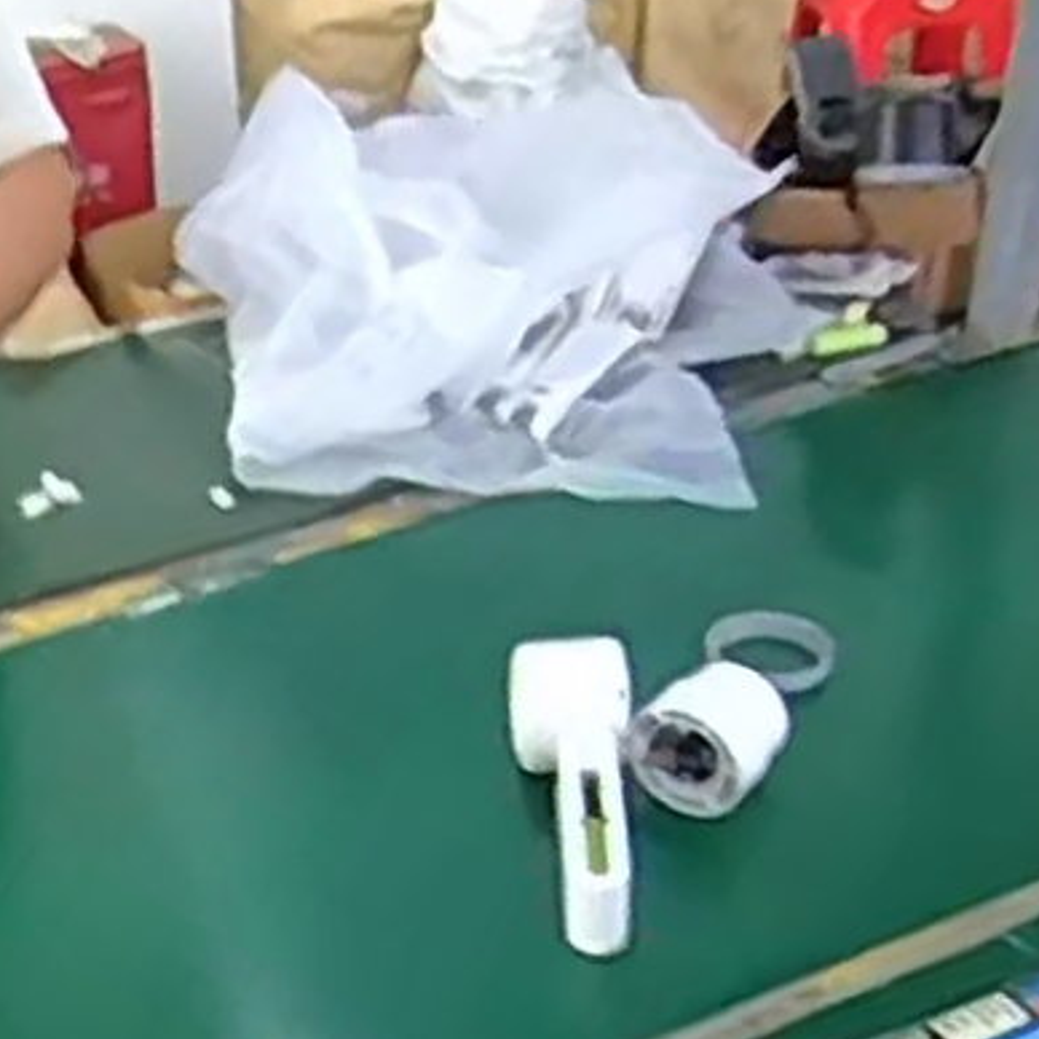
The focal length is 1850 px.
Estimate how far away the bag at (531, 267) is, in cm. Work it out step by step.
Edges: (204, 292), (788, 292)
Actual span: about 36.3 cm
Span in the image = 788 - 204 = 584 px
Depth = focal length * actual span / span in the image = 1850 * 36.3 / 584 = 115.0 cm
